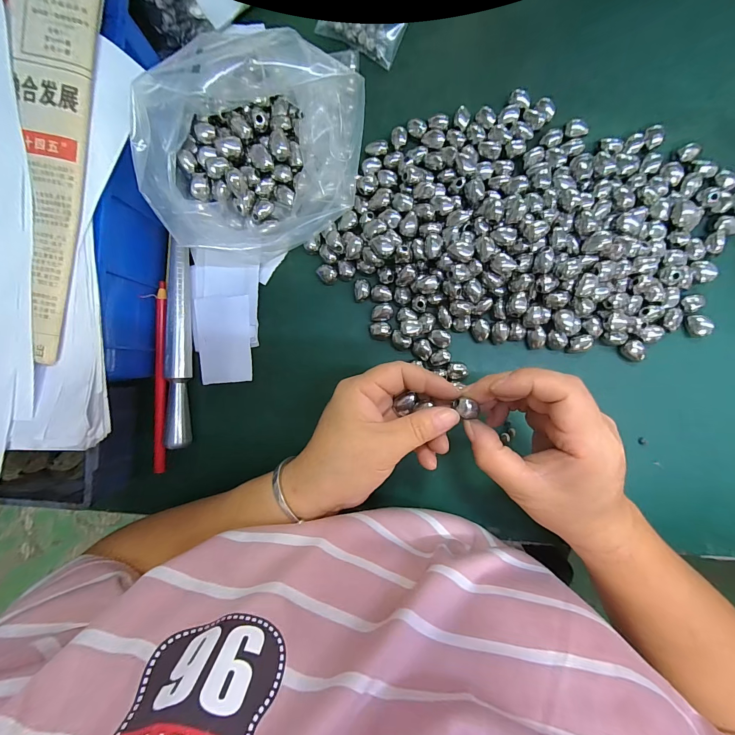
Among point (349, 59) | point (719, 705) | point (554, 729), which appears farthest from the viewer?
point (349, 59)

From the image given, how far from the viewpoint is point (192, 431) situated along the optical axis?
12.00 inches

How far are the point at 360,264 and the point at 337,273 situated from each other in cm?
2.2

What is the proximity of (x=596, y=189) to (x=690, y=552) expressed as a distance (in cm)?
30.9

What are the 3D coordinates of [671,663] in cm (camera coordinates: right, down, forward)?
(18.6, 18.1, 20.8)

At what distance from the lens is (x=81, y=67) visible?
20.3 centimetres

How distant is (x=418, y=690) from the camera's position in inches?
6.22

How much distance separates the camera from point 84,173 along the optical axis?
21.4 centimetres

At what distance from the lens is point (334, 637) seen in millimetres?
157

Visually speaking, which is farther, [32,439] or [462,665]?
[32,439]

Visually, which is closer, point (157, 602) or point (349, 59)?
point (157, 602)

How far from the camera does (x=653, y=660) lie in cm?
21.5

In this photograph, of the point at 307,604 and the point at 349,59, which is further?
the point at 349,59

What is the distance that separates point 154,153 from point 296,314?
148 millimetres

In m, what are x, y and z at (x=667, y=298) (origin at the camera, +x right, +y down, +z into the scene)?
(0.248, -0.057, 0.281)

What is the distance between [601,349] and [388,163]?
0.805 ft

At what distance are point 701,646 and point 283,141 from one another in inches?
16.84

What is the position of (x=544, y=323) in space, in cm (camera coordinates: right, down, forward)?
(14.9, -3.7, 28.6)

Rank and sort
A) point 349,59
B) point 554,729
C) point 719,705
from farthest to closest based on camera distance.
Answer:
point 349,59
point 719,705
point 554,729

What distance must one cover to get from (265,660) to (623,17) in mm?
528

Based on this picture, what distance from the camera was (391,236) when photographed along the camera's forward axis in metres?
0.28

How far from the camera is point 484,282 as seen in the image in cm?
27.6

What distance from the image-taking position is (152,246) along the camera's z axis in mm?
290
